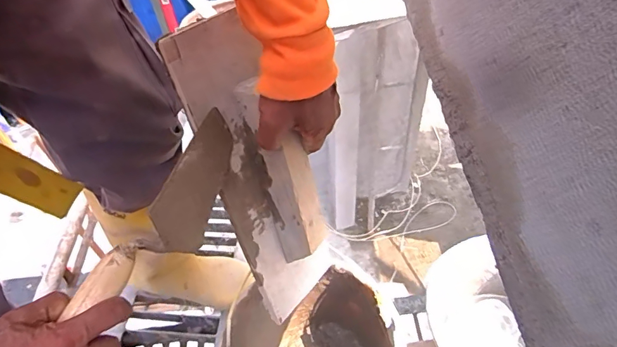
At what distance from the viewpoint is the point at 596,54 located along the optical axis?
0.18m

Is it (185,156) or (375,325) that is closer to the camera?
(185,156)

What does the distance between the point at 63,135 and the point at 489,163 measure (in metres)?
0.45

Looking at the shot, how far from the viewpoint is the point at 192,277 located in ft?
2.67

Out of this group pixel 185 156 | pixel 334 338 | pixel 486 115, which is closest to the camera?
pixel 486 115

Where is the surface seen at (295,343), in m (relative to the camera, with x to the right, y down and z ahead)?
(-0.025, 0.324, 0.804)

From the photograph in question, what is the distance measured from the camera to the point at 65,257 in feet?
3.54

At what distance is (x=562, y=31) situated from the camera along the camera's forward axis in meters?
0.20

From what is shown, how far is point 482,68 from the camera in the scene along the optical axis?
0.981 ft

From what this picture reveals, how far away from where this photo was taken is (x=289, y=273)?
0.59m

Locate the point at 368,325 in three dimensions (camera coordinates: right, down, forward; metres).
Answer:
(0.105, 0.263, 0.732)

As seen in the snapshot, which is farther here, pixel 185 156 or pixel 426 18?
pixel 426 18

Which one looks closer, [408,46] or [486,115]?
[486,115]

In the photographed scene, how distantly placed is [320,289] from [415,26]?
1.551ft

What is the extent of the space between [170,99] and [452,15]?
343 mm

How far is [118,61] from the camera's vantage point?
46.4 centimetres

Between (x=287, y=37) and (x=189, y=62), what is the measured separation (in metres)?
0.11

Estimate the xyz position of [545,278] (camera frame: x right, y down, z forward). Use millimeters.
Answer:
(130, 58, 233)

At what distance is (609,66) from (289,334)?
2.461ft

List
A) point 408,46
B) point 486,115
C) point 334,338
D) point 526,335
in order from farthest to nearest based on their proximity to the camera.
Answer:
point 408,46, point 334,338, point 486,115, point 526,335

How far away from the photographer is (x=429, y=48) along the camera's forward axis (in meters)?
0.43

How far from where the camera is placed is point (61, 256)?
1.06m

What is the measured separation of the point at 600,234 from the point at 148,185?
512 millimetres
